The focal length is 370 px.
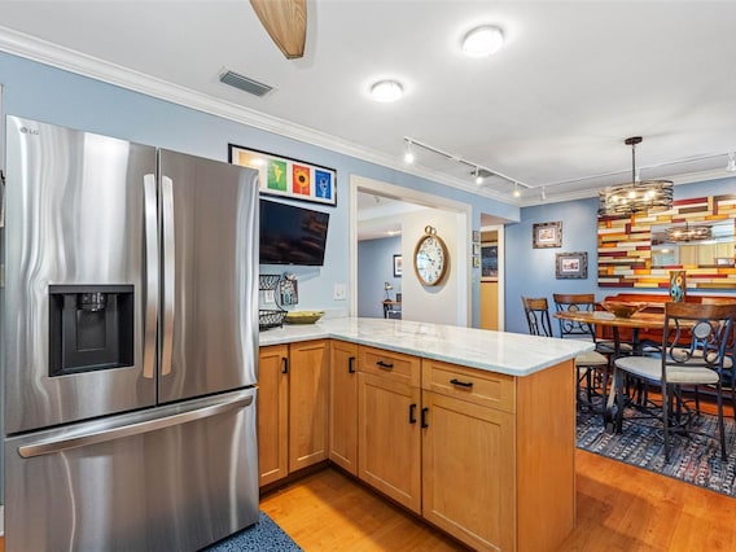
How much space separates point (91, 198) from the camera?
4.67 feet

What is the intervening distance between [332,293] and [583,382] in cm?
346

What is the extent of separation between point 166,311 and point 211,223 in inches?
17.6

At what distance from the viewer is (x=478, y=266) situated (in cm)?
481

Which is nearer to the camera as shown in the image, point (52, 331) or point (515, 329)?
point (52, 331)

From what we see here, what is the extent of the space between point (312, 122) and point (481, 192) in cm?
282

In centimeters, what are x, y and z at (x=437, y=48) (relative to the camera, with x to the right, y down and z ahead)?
(36, -119, 195)

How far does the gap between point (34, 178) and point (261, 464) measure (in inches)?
67.7

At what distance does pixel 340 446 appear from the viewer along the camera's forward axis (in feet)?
7.58

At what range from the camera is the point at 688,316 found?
254 cm

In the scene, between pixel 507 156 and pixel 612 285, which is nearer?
pixel 507 156

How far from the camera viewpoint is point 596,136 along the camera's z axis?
125 inches

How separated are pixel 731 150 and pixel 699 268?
1.32 metres

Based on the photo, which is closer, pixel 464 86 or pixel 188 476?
pixel 188 476

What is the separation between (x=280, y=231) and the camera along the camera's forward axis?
8.79 ft

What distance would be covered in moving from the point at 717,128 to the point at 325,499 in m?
3.98

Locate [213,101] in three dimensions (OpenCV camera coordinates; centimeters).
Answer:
(-105, -118, 249)

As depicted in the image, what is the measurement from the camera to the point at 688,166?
395 cm

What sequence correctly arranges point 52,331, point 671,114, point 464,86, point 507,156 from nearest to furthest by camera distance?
point 52,331, point 464,86, point 671,114, point 507,156

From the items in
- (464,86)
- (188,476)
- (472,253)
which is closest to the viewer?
(188,476)

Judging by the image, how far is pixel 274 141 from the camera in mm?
2847

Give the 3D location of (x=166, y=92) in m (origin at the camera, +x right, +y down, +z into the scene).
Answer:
(-1.27, -1.15, 2.32)

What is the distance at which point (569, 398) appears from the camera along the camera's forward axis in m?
1.79
